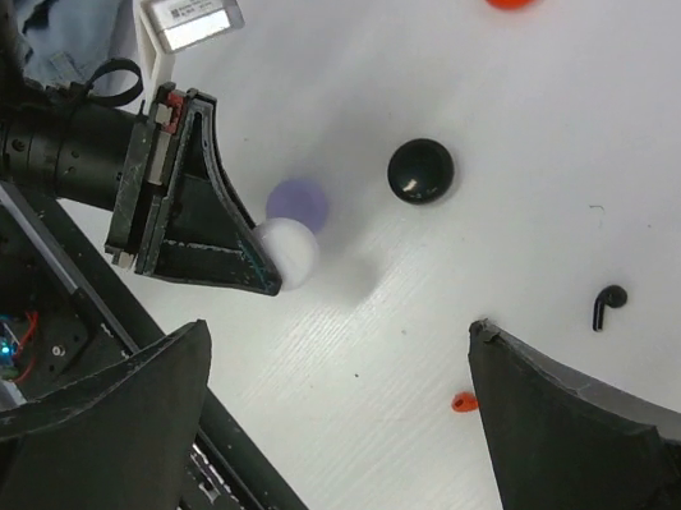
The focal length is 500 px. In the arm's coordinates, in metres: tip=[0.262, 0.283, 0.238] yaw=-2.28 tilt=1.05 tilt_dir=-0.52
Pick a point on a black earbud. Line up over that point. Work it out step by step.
Black earbud: pixel (613, 295)
Spot straight below the gripper: (438, 337)
Offset right in the image ≈ 0.116 m
Offset up in the image ≈ 0.026 m
Image right, in the arm's axes = (cos(yaw), sin(yaw)) = (cos(-2.28), sin(-2.28)) = (-0.651, -0.759)
Image up, in the arm's axes = (-sin(yaw), cos(yaw)) = (0.759, -0.651)
Move = offset right × image right + offset up × image up = 0.116 × (-0.651, -0.759) + 0.026 × (0.759, -0.651) = (-0.056, -0.105) m
New position = tip + move = (0.262, 0.283) + (-0.056, -0.105) = (0.206, 0.178) m
Length of the move = √((-0.056)² + (-0.105)²) = 0.119 m
Lined up to begin with (within 0.02 m)? 0.119 ≥ 0.02, so no
